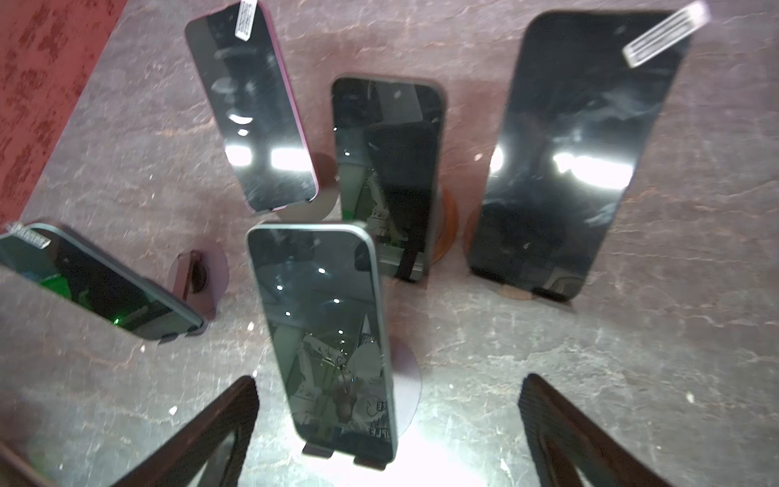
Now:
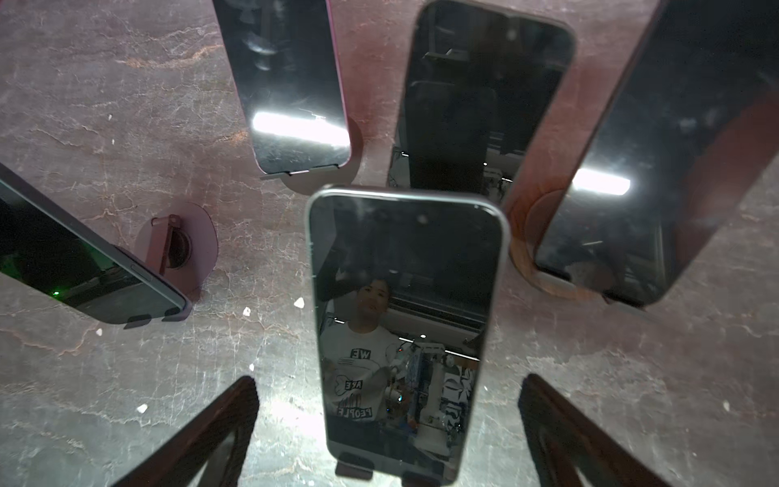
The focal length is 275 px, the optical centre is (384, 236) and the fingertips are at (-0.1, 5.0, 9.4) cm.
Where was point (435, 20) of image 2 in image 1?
[343, 91]
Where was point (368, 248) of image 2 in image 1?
[289, 267]
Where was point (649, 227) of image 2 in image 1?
[553, 231]
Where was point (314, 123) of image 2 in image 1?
[285, 170]
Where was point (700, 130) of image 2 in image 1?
[571, 143]
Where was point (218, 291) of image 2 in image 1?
[229, 310]
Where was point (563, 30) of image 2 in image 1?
[429, 87]
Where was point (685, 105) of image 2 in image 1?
[554, 126]
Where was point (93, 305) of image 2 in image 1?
[144, 328]
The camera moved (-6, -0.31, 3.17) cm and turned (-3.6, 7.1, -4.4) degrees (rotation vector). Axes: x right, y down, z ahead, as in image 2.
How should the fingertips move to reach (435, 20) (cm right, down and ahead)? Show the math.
Match in image 1: (343, 91)
Lens distortion: small
Without the rotation = (343, 91) rotated by (3.6, -7.1, 4.4) degrees = (318, 60)
Parallax in x = 318 - 435 = -117 px
Pixels from centre = 318 - 384 = -66 px
Depth = (focal length * move right - pixels from centre * move ahead) / parallax = (275 * (-6) - (-66) * 3.17) / (-117) = (-1650 - (-209.22)) / (-117) = -1440.78 / (-117) = 12.3 cm
Right of the camera: about 2.3 cm
Down from the camera: about -9.1 cm
From the fingertips = (right, down, depth) - fingertips = (2.3, -9.1, 12.3) - (-0.1, 5.0, 9.4) = (2.4, -14.1, 2.9) cm
Between the fingers? no
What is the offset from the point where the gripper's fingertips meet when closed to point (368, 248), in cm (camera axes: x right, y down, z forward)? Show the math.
Match in image 1: (289, 267)
Lens distortion: small
Without the rotation = (289, 267) rotated by (3.6, -7.1, 4.4) degrees = (248, 242)
Parallax in x = 248 - 368 = -120 px
Pixels from centre = 248 - 384 = -136 px
Depth = (focal length * move right - pixels from centre * move ahead) / parallax = (275 * (-6) - (-136) * 3.17) / (-120) = (-1650 - (-431.12)) / (-120) = -1218.88 / (-120) = 10.2 cm
Right of the camera = (x - centre x) * depth / focal length = (368 - 384) * 10.2 / 275 = -0.6 cm
Down from the camera = (y - centre y) * depth / focal length = (248 - 236) * 10.2 / 275 = 0.4 cm
From the fingertips = (right, down, depth) - fingertips = (-0.6, 0.4, 10.2) - (-0.1, 5.0, 9.4) = (-0.5, -4.6, 0.8) cm
Between the fingers? no
